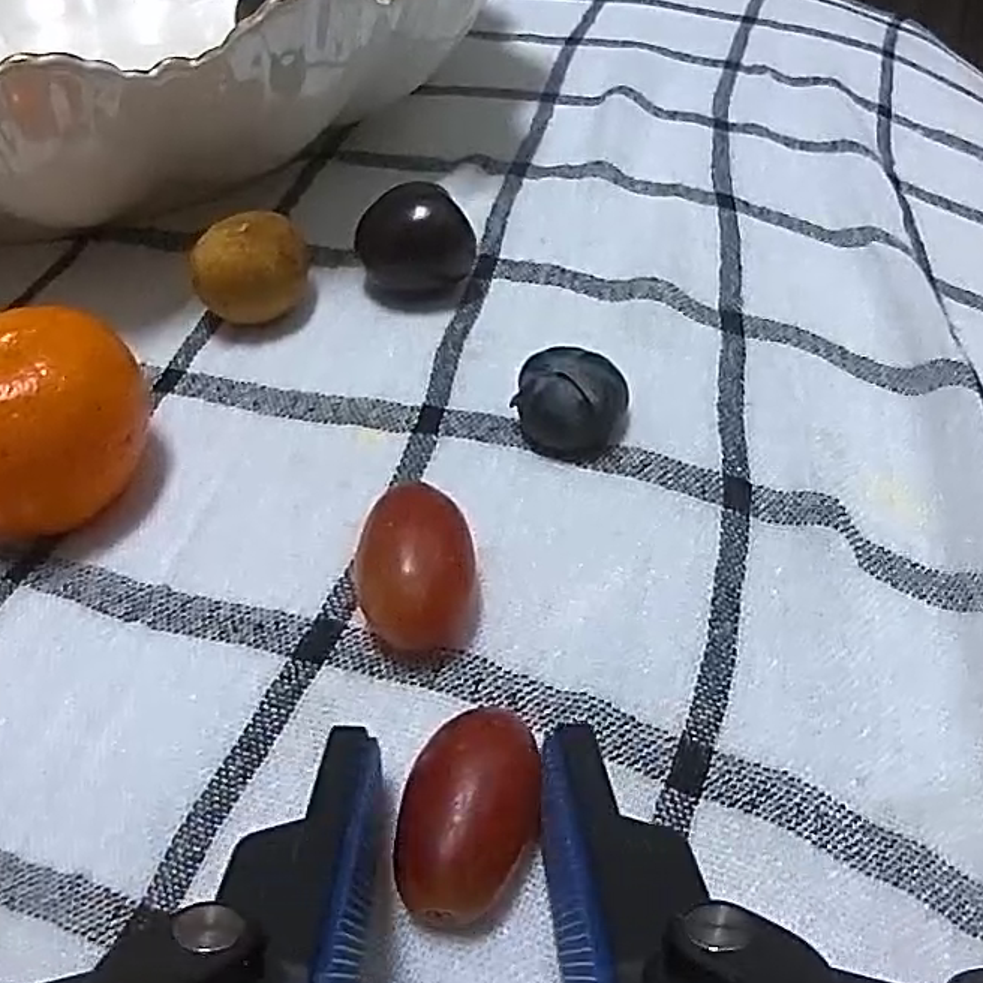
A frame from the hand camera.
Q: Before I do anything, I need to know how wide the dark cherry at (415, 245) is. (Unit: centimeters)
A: approx. 2.5 cm
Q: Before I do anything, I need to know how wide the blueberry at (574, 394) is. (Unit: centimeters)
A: approx. 2.0 cm
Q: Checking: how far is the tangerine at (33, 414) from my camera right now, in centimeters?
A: approx. 14.3 cm
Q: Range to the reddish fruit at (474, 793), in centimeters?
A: approx. 11.1 cm
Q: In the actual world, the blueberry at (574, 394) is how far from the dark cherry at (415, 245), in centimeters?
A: approx. 5.6 cm
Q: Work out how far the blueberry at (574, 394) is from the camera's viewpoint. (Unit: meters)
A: approx. 0.165 m
